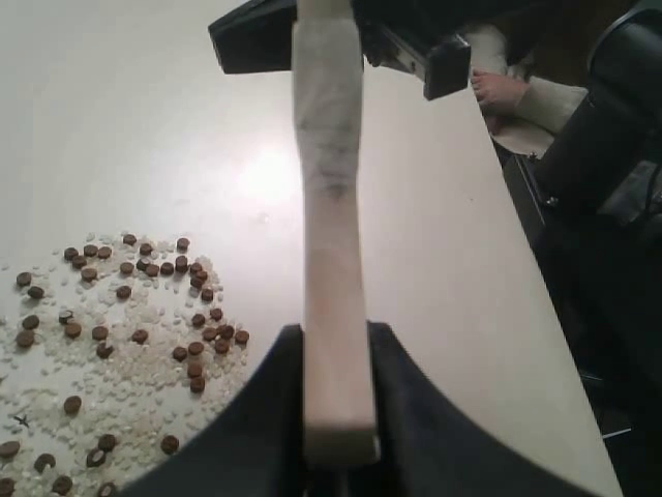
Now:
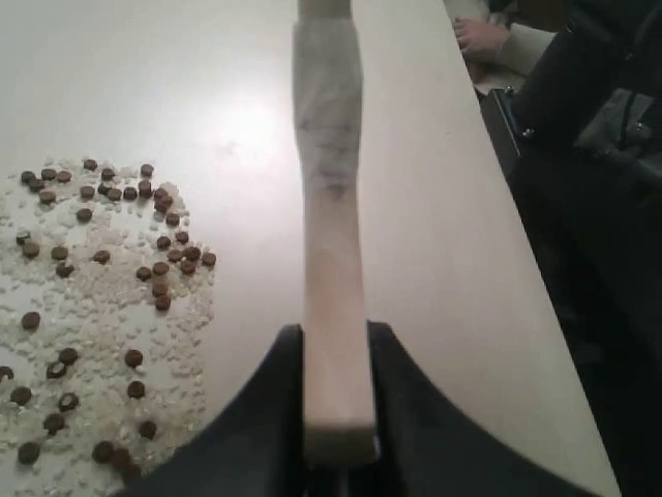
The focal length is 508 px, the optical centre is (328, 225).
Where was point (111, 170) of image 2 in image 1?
[149, 245]
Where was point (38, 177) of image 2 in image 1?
[81, 254]
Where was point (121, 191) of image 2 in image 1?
[158, 266]
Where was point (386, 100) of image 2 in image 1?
[410, 166]
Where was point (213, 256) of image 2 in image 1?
[246, 333]
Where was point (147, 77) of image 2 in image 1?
[183, 148]
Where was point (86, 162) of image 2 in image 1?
[126, 237]
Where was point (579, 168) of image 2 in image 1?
[605, 236]
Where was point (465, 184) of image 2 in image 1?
[491, 252]
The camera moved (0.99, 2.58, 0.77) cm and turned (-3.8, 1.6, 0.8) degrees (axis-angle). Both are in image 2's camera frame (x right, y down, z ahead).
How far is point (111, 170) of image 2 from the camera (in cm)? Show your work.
In image 1: (149, 245)
Lens distortion: small
With the camera's turn undone = (149, 245) rotated by (3.8, -1.6, -0.8) degrees = (133, 214)
Parallax in y = 214 - 170 = 44 px
Pixels from centre = 214 - 225 = -11 px
Depth = (focal length × move down - pixels from centre × move ahead) / parallax = (508 × 2.58 - (-11) × 0.77) / 44 = (1310.64 - (-8.47)) / 44 = 1319.11 / 44 = 30.0 cm
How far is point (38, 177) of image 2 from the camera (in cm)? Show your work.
In image 1: (81, 254)
Lens distortion: small
With the camera's turn undone = (81, 254) rotated by (3.8, -1.6, -0.8) degrees = (64, 224)
Parallax in y = 224 - 177 = 47 px
Pixels from centre = 224 - 225 = -1 px
Depth = (focal length × move down - pixels from centre × move ahead) / parallax = (508 × 2.58 - (-1) × 0.77) / 47 = (1310.64 - (-0.77)) / 47 = 1311.41 / 47 = 27.9 cm
